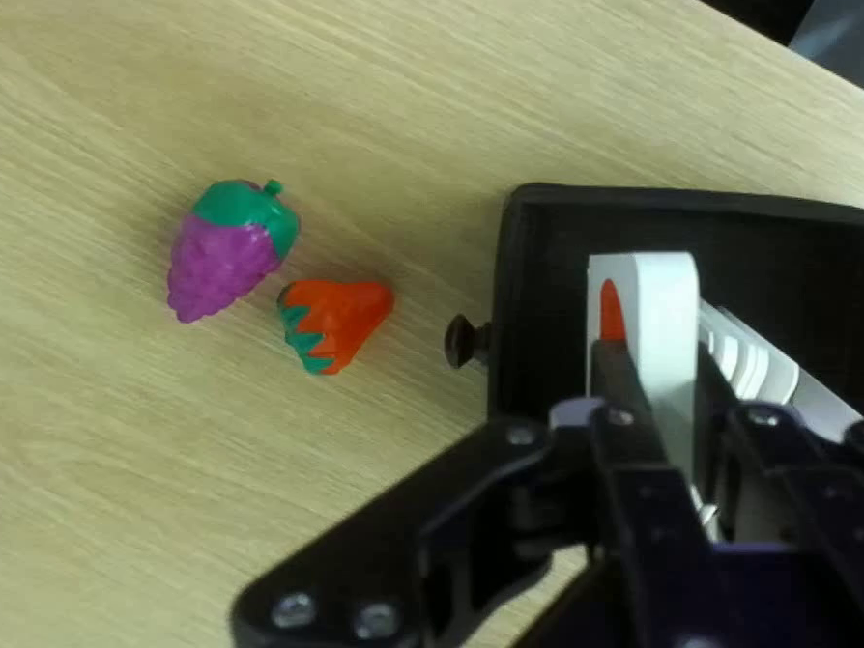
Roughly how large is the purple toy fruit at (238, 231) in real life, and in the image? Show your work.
True span ≈ 6.5 cm
Opposite edges: (168, 291), (276, 199)
Span in pixels = √((276 - 168)² + (291 - 199)²) = 142 px
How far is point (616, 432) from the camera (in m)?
0.123
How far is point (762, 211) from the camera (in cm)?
27.5
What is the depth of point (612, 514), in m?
0.095
